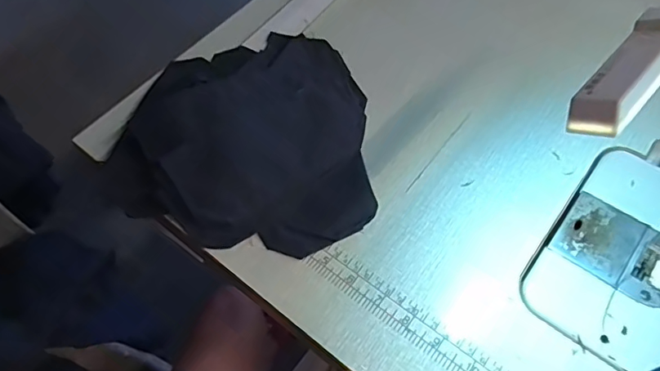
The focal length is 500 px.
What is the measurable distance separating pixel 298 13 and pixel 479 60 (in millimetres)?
193

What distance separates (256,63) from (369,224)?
0.186 meters

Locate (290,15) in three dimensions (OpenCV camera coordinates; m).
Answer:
(-0.042, -0.180, 0.524)

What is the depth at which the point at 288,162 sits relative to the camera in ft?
1.335

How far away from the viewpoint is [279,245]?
1.274 feet

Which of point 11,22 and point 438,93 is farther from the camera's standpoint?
point 11,22

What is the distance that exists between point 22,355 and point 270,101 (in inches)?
18.63

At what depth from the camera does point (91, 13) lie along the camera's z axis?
158.2 centimetres

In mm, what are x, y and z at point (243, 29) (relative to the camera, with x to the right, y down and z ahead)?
(-88, -159, 509)

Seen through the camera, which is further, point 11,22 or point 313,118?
point 11,22

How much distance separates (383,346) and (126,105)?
32.4 centimetres

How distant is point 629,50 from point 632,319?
0.694 feet

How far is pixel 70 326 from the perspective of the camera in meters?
0.651

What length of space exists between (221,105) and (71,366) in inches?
18.44

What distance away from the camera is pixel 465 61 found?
498 mm

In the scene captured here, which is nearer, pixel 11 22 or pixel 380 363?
pixel 380 363

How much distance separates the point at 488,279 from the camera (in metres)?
0.375

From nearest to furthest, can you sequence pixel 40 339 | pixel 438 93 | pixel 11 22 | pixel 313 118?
pixel 313 118, pixel 438 93, pixel 40 339, pixel 11 22

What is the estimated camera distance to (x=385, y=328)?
35.7cm

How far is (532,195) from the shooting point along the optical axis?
0.412 metres

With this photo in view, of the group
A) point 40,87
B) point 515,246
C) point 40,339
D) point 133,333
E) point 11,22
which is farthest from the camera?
point 40,87

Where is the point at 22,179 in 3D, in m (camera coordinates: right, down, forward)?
(-0.532, -0.011, 0.859)

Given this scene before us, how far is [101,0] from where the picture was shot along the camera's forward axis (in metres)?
1.587
